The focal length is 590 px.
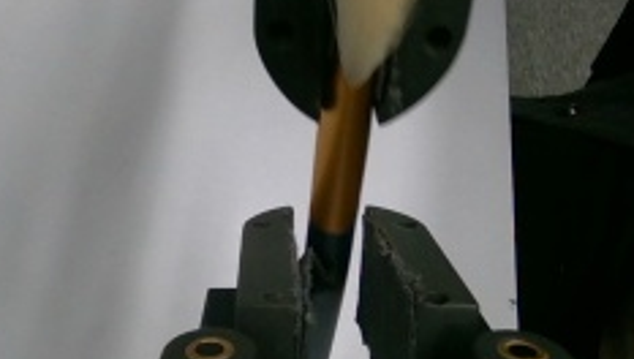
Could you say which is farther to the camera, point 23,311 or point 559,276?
point 559,276

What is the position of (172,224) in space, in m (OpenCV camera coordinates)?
(-0.055, 0.017, 0.219)

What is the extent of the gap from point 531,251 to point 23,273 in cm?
28.2

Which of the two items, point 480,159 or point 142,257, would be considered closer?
point 142,257

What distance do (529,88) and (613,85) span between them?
68.9cm

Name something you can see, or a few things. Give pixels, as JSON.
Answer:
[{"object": "brush", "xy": [341, 159]}]

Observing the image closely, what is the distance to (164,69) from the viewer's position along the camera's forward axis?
24.6 centimetres

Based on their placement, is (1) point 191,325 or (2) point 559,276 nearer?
(1) point 191,325

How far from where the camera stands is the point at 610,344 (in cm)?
31.6

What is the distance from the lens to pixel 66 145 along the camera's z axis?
227 millimetres

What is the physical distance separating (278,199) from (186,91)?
2.39 inches

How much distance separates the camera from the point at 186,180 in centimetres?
22.7

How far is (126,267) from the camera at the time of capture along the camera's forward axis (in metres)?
0.210

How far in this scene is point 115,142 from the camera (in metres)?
0.230

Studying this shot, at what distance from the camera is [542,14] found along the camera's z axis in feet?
3.778

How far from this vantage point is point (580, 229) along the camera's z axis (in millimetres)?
359

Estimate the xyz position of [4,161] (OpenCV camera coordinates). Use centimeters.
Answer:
(-12.1, -0.7, 22.0)

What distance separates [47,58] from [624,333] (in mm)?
309
